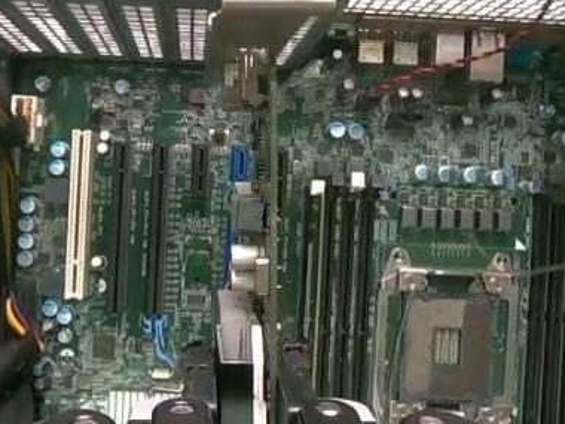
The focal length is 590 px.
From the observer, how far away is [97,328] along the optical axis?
11.81 inches

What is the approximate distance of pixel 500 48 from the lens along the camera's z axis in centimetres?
29.8

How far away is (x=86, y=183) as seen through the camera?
285 millimetres

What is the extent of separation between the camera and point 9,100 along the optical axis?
28.7 centimetres

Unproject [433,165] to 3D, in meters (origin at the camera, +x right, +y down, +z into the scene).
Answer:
(0.080, -0.025, 0.325)

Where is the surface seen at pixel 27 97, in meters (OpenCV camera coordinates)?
(-0.124, -0.056, 0.270)

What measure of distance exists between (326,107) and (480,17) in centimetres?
8.5

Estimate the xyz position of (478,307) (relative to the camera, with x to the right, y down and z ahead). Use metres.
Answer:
(0.103, 0.051, 0.329)

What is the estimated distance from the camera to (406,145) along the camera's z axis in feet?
1.059

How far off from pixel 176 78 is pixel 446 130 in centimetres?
14.8

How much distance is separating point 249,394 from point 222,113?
7.86 inches

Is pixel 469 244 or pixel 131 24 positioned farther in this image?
pixel 469 244

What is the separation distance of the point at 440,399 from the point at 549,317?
0.239 feet

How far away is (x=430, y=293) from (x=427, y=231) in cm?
3.3

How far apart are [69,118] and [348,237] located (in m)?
0.160

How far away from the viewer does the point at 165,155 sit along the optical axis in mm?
297

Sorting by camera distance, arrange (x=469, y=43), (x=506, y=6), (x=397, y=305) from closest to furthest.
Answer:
(x=506, y=6), (x=469, y=43), (x=397, y=305)

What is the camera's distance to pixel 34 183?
29.3cm

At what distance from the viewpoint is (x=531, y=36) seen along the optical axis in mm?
310

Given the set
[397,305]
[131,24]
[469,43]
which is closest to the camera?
[131,24]

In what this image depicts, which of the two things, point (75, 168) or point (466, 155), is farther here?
point (466, 155)

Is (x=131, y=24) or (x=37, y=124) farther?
(x=37, y=124)

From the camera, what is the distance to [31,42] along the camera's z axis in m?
0.262
